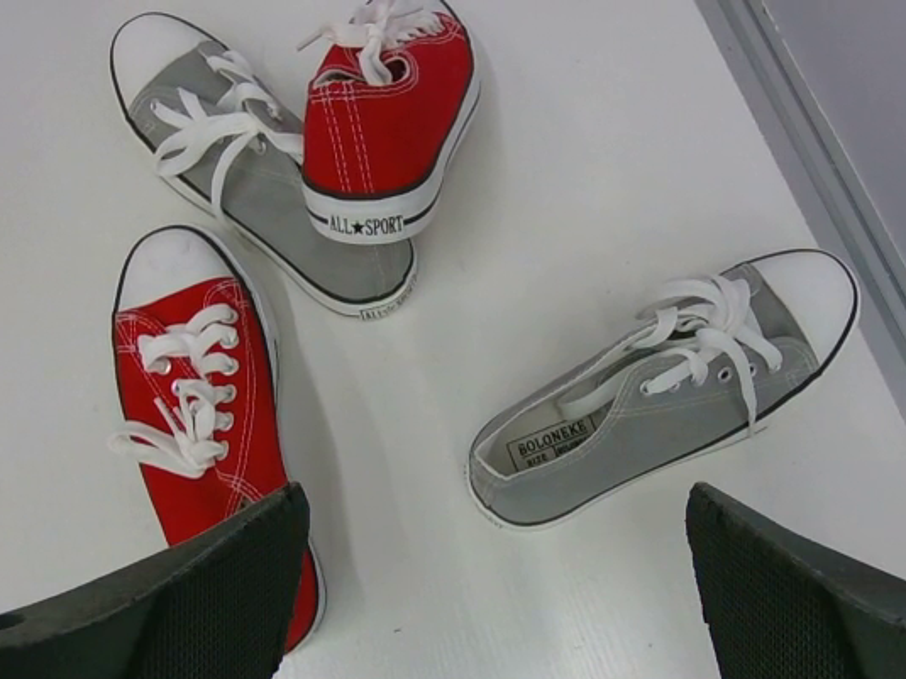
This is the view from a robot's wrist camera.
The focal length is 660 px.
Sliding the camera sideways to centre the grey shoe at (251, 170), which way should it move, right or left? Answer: Left
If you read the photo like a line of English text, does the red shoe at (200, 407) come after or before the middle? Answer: Before
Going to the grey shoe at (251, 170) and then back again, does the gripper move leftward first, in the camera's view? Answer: Yes
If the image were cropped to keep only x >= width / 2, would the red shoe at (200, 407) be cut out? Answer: Yes
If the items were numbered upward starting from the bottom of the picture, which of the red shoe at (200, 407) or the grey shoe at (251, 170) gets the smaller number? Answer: The red shoe
